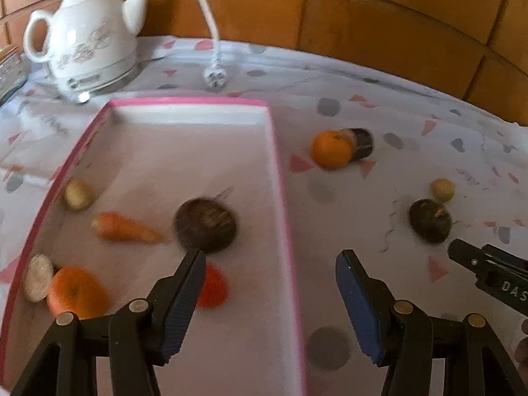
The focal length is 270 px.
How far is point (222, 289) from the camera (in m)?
0.146
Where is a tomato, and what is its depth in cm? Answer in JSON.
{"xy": [213, 285], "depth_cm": 14.4}
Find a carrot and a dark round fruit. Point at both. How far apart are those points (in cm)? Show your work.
Carrot: at (125, 228), depth ≈ 16.8 cm
Dark round fruit: at (205, 225), depth ≈ 17.0 cm
Gap across the image ≈ 6.1 cm
Depth gap = 17.0 − 16.8 = 0.2 cm
Straight-line distance = √(gap across the image² + depth gap²) = √(6.1² + 0.2²) = 6.1 cm
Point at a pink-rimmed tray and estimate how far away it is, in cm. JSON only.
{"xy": [276, 184], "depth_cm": 20.6}
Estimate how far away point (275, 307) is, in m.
0.159
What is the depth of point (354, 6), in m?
0.370
